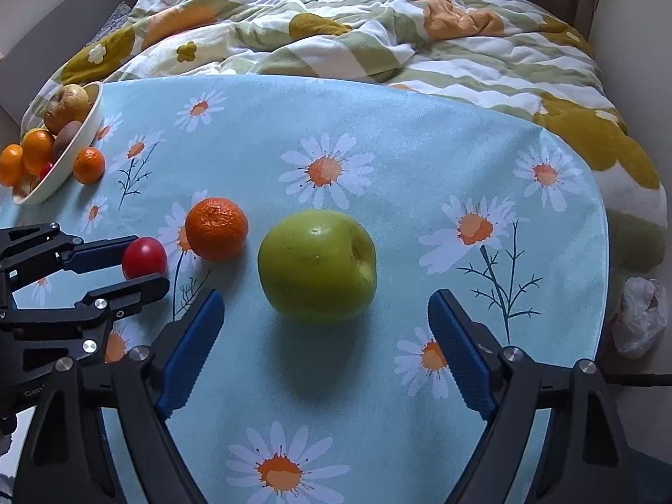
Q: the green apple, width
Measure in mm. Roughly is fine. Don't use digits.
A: Fifty-one millimetres.
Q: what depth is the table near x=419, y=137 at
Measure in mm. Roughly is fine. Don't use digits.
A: One hundred eighty-eight millimetres.
